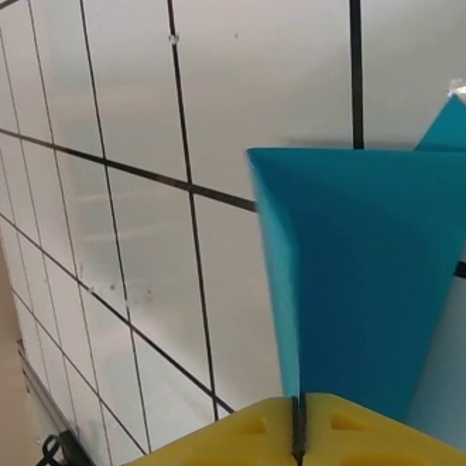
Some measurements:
Operator: how far r the fingers from the teal paper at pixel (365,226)
Robot: Estimated at 4.7 cm.
